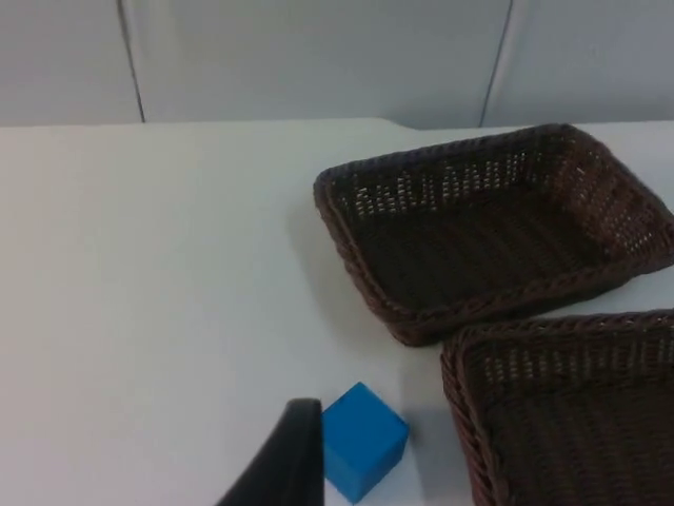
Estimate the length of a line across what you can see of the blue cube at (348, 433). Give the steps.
Physical size ≈ 6.3 cm
Edges: (325, 410), (388, 473)
Size in pixels = sqrt((388 - 325)^2 + (473 - 410)^2) = 89 px
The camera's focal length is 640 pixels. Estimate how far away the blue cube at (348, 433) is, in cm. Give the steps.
Distance from the camera = focal length * physical size / size in pixels = 640 * 6.3 / 89 = 45.3 cm
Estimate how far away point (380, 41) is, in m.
0.689
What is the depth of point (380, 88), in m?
0.731
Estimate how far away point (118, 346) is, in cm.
52.0
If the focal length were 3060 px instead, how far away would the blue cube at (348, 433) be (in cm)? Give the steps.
Distance from the camera = focal length * physical size / size in pixels = 3060 * 6.3 / 89 = 216.6 cm
